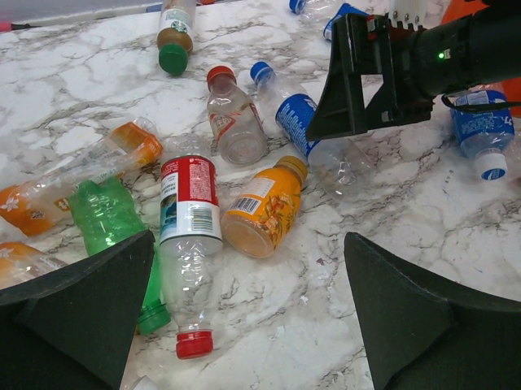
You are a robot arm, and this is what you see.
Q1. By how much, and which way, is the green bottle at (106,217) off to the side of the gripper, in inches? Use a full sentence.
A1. The off-center distance of the green bottle at (106,217) from the gripper centerline is 5.7 in to the left.

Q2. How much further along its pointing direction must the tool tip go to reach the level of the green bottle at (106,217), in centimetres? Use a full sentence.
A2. The approach depth from the fingertips to the green bottle at (106,217) is about 10.3 cm.

